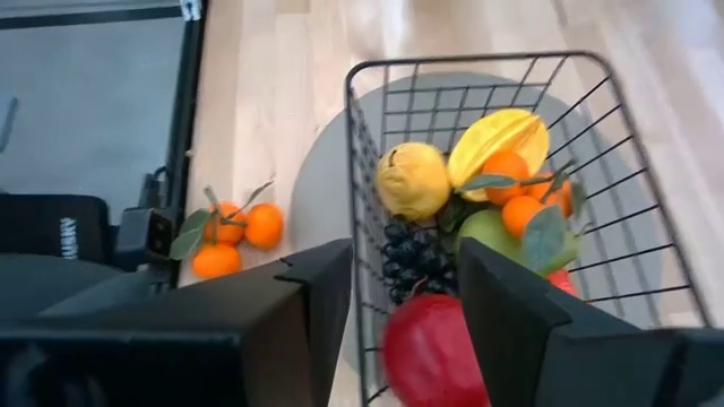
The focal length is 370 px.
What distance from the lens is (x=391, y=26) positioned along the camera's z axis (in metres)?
0.48

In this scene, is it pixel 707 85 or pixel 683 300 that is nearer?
pixel 683 300

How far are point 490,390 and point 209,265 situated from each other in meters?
0.30

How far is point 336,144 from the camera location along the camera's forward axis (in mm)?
411

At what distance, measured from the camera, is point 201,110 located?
436mm

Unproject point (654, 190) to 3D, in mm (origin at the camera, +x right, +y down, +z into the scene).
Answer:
(211, -7, 258)

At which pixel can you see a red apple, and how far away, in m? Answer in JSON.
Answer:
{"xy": [436, 351], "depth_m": 0.206}

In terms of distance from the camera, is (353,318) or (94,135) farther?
(94,135)

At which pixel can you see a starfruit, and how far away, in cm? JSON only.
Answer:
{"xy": [497, 143], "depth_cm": 31.3}

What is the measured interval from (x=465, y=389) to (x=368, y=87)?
34.8 cm

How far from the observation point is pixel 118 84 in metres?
1.40

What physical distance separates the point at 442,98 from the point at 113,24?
1.71m

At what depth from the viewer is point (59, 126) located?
1.33m

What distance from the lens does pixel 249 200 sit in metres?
0.35

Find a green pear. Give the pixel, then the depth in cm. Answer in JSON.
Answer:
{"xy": [497, 235], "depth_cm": 29.1}

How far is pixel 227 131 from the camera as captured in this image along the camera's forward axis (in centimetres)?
42.3

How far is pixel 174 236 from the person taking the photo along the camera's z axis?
355 millimetres

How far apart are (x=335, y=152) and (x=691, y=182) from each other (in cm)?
39.0

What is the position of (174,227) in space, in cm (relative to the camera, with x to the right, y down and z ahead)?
(-18.8, 2.7, 36.1)

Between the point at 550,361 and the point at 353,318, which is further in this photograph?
the point at 353,318

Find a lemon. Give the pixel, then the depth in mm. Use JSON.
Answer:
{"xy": [413, 179], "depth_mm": 313}
